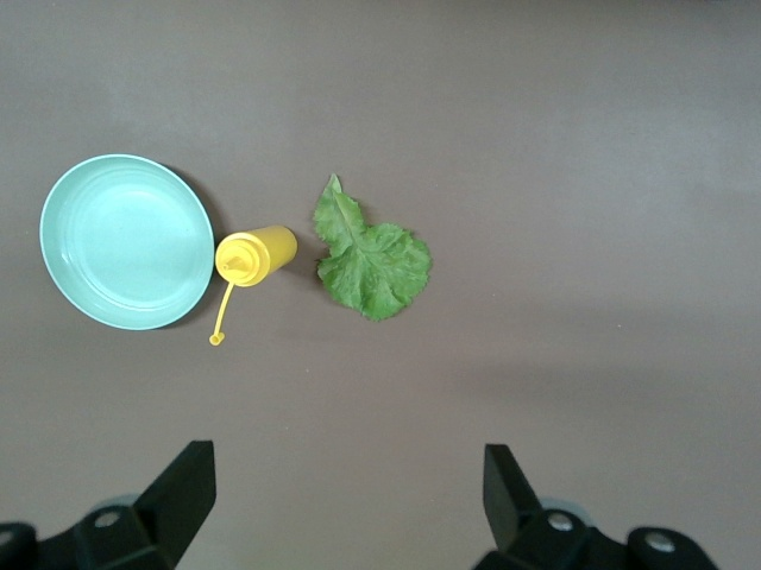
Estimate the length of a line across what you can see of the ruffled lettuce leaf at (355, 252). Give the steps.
Actual span ≈ 14.4 cm
Opposite edges: (314, 222), (414, 297)
Apparent span = √((414 - 314)² + (297 - 222)²) = 125 px
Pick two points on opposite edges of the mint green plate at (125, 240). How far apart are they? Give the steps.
Actual span ≈ 19.9 cm
Opposite edges: (127, 154), (127, 329)
Apparent span = 329 - 154 = 175 px
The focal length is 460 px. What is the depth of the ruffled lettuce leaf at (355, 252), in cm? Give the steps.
Depth = focal length × actual span / apparent span = 460 × 14.4 / 125 = 53.0 cm
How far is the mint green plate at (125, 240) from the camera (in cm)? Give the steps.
Depth = focal length × actual span / apparent span = 460 × 19.9 / 175 = 52.3 cm
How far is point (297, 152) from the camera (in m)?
0.515
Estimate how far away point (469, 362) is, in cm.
55.9
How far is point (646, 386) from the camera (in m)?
0.559
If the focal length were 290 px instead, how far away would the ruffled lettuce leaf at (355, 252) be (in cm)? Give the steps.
Depth = focal length × actual span / apparent span = 290 × 14.4 / 125 = 33.4 cm
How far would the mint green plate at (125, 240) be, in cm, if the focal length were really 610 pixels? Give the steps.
Depth = focal length × actual span / apparent span = 610 × 19.9 / 175 = 69.4 cm
